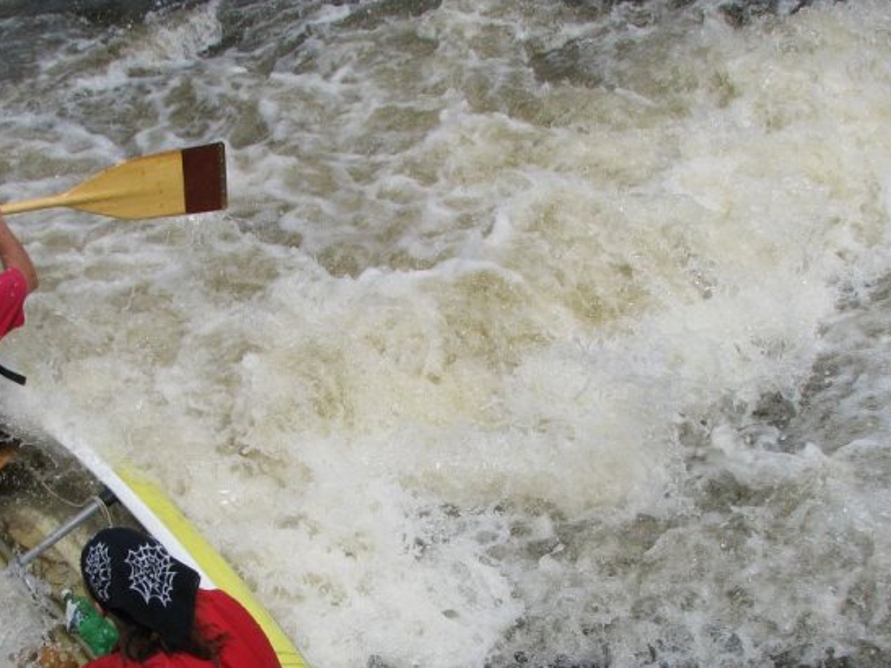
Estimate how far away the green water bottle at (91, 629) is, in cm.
354.7
